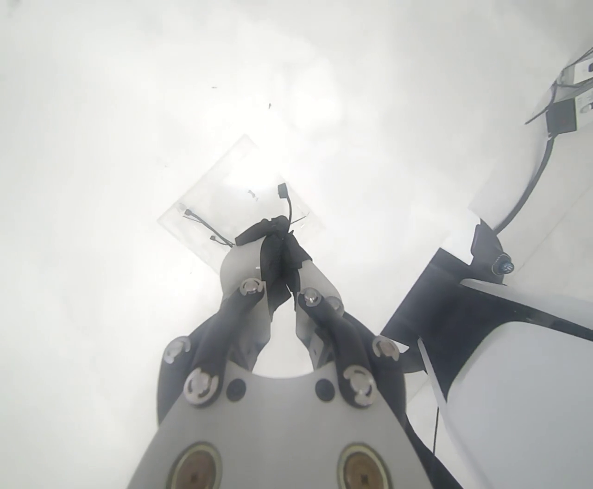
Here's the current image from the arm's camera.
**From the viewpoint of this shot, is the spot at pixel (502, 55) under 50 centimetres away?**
Yes

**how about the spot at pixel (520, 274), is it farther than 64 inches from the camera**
No

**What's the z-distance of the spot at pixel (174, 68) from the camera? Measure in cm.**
16.8 centimetres

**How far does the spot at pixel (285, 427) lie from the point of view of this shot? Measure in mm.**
51 millimetres

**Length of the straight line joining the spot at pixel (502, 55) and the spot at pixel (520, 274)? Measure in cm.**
129.3 centimetres

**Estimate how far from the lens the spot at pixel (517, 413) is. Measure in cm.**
18.3 centimetres

